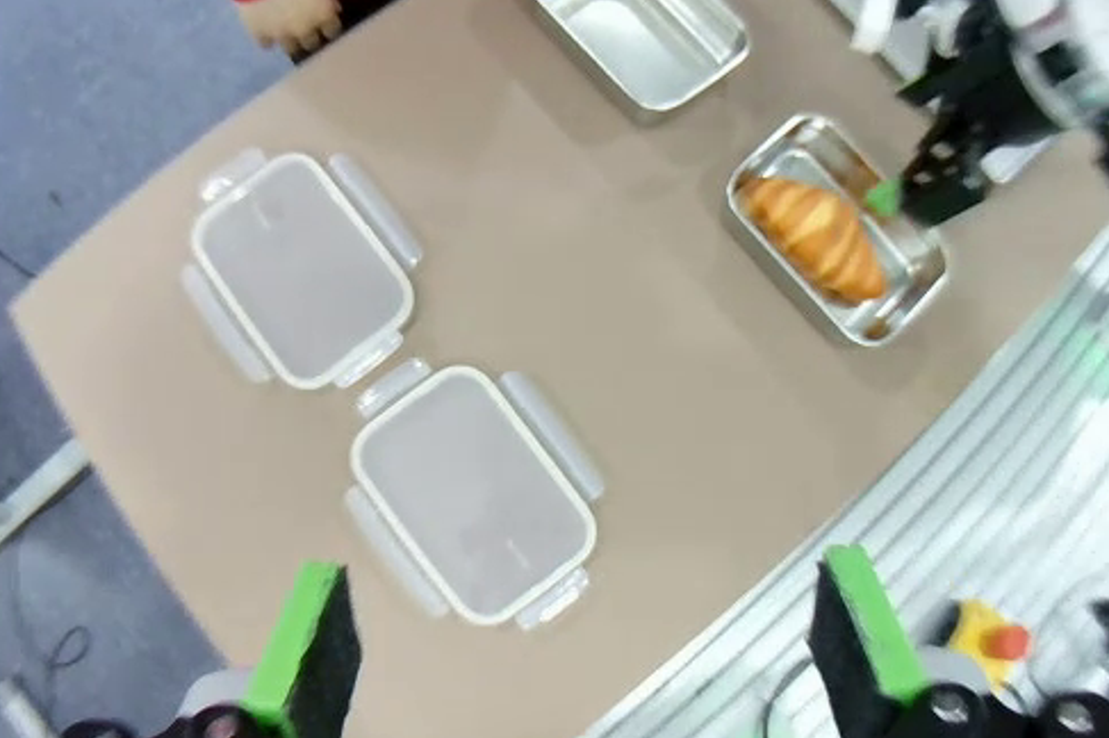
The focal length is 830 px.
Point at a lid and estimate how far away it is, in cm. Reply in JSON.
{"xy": [299, 267], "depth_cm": 64.8}
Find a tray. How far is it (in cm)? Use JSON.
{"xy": [654, 33], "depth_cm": 72.1}
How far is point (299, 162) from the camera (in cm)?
66.3
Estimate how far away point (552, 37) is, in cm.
70.9
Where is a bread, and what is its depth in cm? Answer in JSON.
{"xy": [809, 222], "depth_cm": 65.4}
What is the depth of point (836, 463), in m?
0.664
